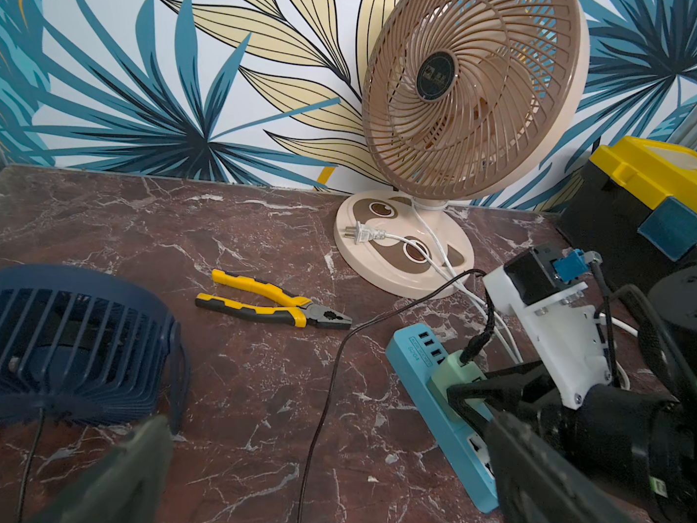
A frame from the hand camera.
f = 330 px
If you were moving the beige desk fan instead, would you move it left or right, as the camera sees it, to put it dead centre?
left
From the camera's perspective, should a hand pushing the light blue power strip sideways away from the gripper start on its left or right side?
left
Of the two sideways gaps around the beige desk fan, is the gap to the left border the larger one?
yes
